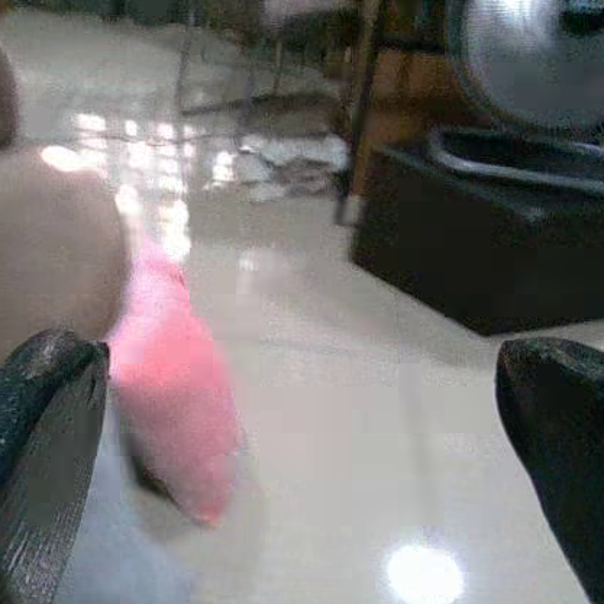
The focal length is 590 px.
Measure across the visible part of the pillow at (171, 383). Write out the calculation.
Real size ≈ 40.1 cm
Edges: (136, 247), (207, 522)
Apparent size = sqrt((207 - 136)^2 + (522 - 247)^2) = 284 px
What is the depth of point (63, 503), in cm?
7.8
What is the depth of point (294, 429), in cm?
100.5
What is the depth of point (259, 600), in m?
0.80
